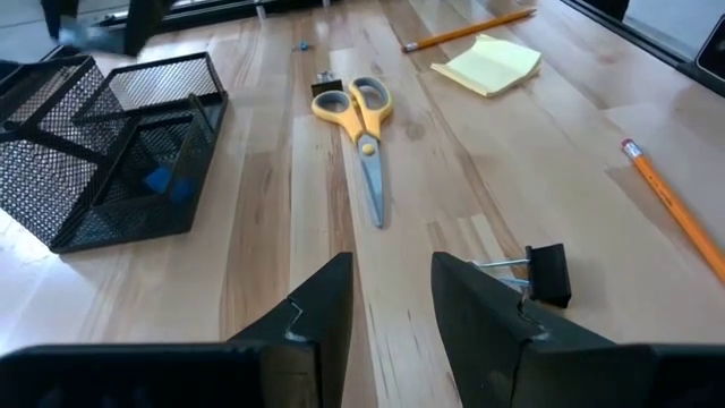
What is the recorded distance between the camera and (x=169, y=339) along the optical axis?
211 mm

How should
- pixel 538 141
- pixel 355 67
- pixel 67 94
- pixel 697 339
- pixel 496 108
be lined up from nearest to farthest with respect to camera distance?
pixel 697 339 < pixel 67 94 < pixel 538 141 < pixel 496 108 < pixel 355 67

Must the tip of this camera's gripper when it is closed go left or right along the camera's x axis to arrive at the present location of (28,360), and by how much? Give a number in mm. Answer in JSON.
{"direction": "left", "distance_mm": 42}

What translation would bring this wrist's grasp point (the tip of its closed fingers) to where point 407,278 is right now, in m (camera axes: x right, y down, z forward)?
(0.015, 0.023, 0.109)

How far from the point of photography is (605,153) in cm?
27.0

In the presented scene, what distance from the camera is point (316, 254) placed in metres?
0.241

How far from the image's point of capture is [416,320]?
0.200 metres

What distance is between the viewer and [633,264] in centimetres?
20.5

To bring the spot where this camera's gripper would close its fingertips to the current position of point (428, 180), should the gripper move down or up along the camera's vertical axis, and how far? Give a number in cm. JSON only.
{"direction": "up", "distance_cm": 3.9}

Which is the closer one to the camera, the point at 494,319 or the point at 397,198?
the point at 494,319

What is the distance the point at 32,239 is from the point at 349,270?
0.326 metres

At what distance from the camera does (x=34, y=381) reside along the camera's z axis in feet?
0.115

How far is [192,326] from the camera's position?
0.707ft

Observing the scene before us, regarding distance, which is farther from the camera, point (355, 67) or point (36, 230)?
point (355, 67)

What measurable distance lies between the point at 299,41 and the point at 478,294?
509mm

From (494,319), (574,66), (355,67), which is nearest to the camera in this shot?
(494,319)

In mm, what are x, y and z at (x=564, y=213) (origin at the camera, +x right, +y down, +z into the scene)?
(130, 4, 237)

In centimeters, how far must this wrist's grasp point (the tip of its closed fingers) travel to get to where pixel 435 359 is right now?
9.7

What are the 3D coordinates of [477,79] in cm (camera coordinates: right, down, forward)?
(11.0, -12.4, 35.6)

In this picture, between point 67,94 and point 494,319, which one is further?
point 67,94

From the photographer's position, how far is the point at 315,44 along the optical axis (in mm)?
489

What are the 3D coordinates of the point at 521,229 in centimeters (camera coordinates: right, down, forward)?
(10.0, 1.4, 23.3)

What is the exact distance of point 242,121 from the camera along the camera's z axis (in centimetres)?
37.3

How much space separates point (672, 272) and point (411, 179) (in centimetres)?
16.5

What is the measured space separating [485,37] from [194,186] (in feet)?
1.063

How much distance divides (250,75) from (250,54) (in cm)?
6.7

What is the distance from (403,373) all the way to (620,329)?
0.111 m
